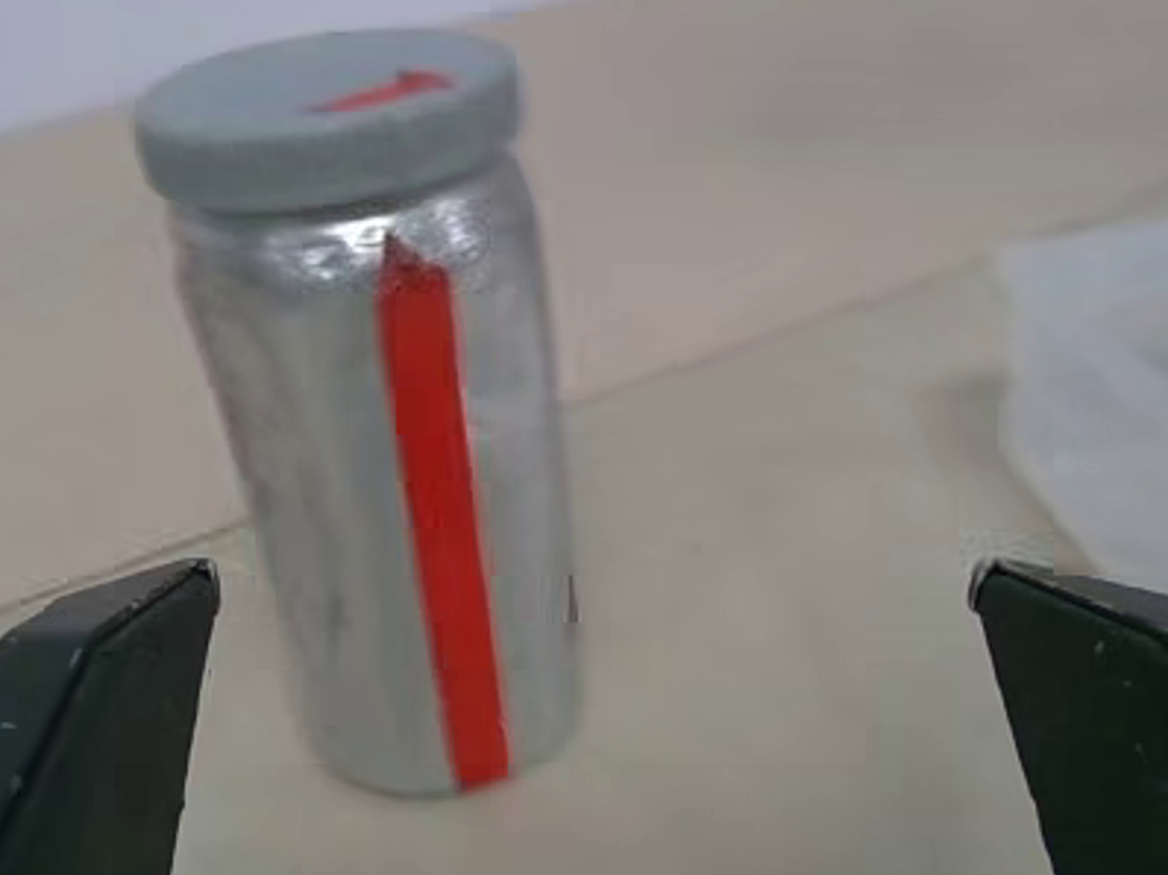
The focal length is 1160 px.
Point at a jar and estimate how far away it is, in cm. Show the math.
Pixel: (388, 529)
Opposite edges: (317, 35), (420, 797)
Size in pixels = √((420 − 317)² + (797 − 35)²) = 769 px
Real size ≈ 12.3 cm
Depth = focal length × real size ÷ size in pixels = 1160 × 12.3 ÷ 769 = 18.6 cm
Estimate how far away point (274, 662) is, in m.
0.228
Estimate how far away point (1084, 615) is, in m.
0.086
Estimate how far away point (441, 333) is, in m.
0.155
